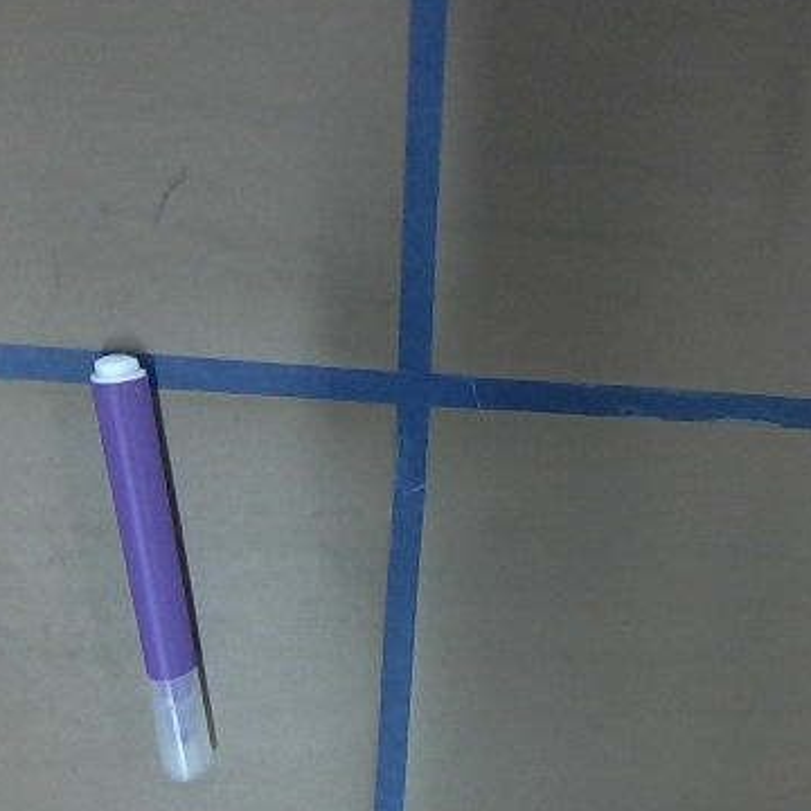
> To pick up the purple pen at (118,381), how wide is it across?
0.6 inches
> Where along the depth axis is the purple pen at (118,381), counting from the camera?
11.8 inches
